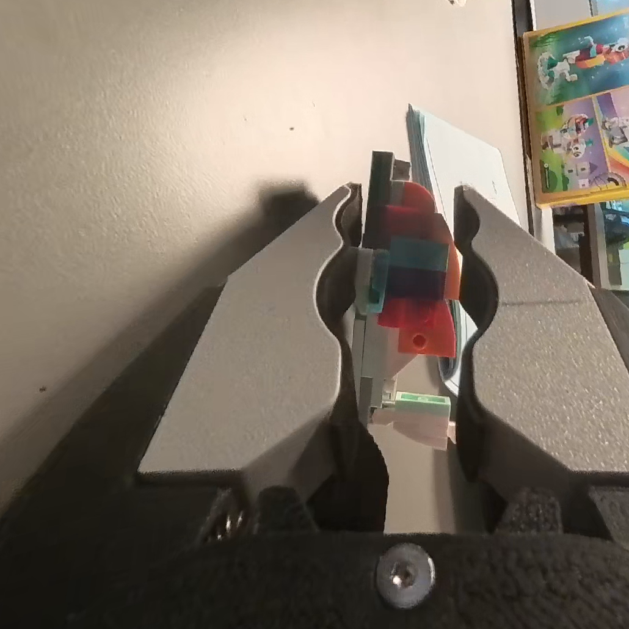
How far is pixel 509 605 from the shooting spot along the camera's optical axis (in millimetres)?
50

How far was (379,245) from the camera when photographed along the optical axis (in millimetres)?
126

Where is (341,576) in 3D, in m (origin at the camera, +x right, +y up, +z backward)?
(0.004, -0.026, -0.056)

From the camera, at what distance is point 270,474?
2.84 inches

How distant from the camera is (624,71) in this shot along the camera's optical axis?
40.9cm

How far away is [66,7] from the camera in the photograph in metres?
0.086

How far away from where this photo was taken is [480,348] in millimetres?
79

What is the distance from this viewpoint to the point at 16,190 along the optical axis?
3.26 inches

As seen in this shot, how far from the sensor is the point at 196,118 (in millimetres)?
110

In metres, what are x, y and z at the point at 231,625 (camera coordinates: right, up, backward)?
(-0.006, -0.028, -0.055)

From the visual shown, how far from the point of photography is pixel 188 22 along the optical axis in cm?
10.7
